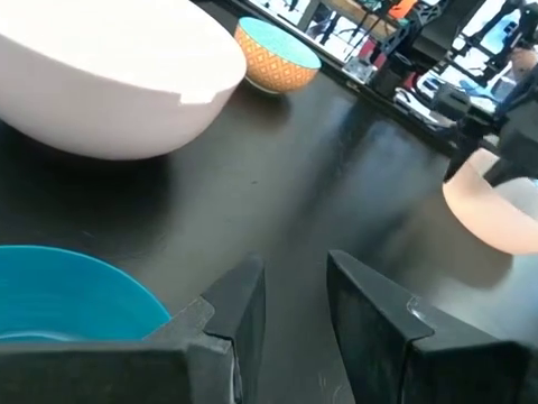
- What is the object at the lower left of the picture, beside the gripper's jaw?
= It is a teal-blue bowl.
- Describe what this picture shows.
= A gripper's dark jaws reach over a dark, shiny table holding several bowls in different colours, with a cluttered room in the background.
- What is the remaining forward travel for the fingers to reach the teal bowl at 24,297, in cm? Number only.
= 4.3
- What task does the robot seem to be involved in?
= Picking up or moving bowls
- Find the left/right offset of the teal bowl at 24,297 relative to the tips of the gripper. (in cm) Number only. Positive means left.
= 11.9
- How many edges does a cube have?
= A cube has 12 edges.
